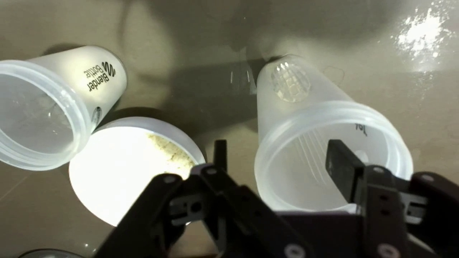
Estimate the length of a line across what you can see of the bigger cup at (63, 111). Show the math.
Physical size ≈ 10.6 cm
Edges: (63, 51), (63, 163)
Size in the image = 163 − 51 = 112 px
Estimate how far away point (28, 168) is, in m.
0.23
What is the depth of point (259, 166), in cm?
16.0
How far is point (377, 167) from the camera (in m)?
0.12
